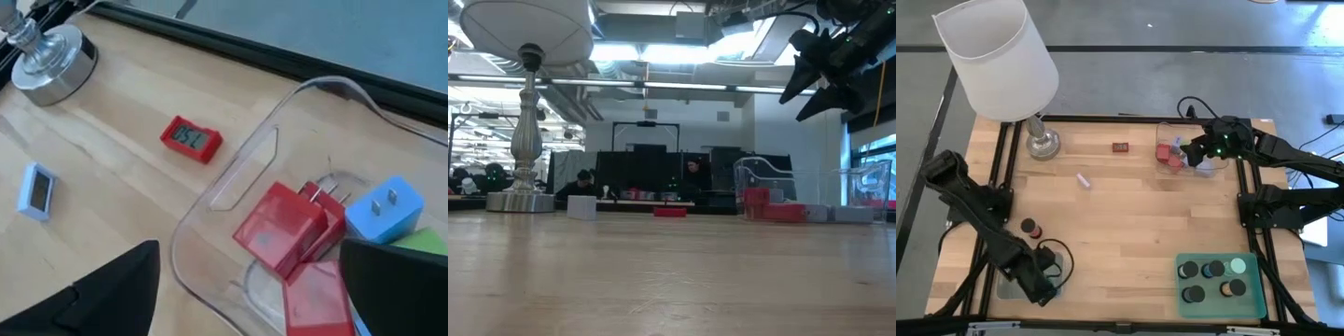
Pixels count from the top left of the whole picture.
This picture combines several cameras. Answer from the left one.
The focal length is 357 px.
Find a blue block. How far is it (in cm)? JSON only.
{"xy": [384, 208], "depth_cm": 23.5}
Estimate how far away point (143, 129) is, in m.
0.428
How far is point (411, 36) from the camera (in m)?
1.368
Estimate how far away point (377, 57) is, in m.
1.384
